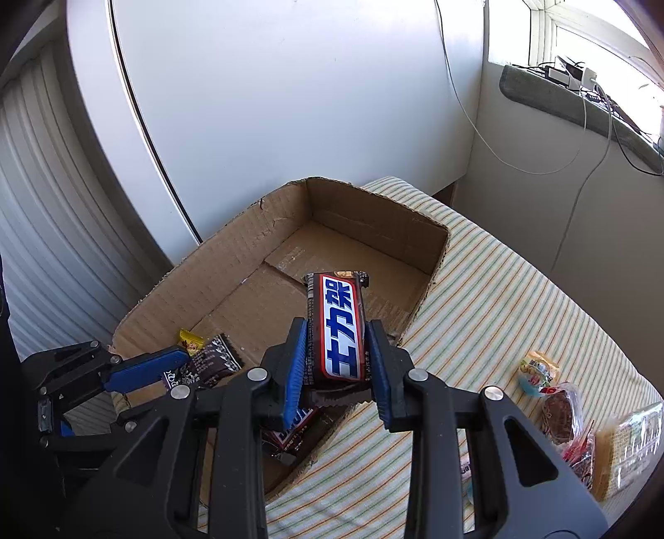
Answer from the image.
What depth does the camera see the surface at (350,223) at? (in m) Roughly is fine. 0.26 m
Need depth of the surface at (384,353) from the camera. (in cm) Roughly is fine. 9 cm
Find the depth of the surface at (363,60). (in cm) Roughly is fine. 24 cm
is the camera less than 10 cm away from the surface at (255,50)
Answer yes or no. No
